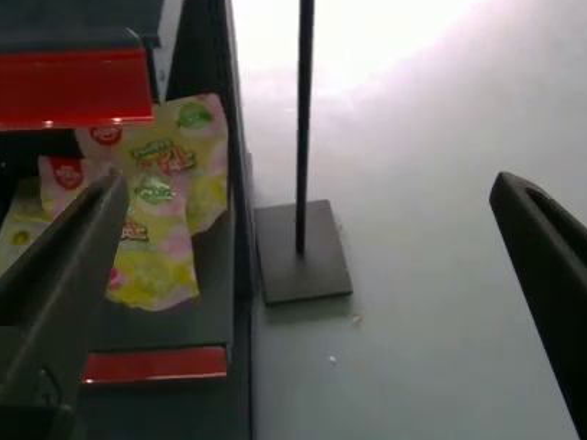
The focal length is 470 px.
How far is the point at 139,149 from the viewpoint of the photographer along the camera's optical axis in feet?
1.826

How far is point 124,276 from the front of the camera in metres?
0.566

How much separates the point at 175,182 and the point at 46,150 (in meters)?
0.317

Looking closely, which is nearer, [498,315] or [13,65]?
[13,65]

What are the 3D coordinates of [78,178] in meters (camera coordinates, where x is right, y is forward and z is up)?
(-0.235, 0.513, 0.046)

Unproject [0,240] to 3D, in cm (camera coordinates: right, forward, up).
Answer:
(-40.4, 64.5, -2.8)

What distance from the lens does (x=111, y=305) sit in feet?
2.000

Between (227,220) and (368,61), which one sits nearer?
(227,220)

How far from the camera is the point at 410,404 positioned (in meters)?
1.068

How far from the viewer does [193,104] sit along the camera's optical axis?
1.831ft

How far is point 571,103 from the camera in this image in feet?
5.487

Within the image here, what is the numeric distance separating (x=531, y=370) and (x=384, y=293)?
14.23 inches

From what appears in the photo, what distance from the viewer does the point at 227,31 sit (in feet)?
1.836

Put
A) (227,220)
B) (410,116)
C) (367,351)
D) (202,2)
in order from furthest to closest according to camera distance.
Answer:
(410,116), (367,351), (227,220), (202,2)

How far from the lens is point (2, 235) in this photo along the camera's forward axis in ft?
2.129

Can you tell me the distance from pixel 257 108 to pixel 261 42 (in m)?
0.349

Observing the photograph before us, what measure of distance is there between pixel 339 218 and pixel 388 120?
441mm

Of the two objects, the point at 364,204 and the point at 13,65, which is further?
the point at 364,204

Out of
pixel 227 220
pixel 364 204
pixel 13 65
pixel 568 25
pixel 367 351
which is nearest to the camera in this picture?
pixel 13 65

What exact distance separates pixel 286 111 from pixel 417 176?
485 millimetres

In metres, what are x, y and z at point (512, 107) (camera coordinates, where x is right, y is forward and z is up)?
(0.747, 1.654, 0.384)

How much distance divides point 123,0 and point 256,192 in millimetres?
1153

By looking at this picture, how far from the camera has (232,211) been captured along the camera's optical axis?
724 millimetres
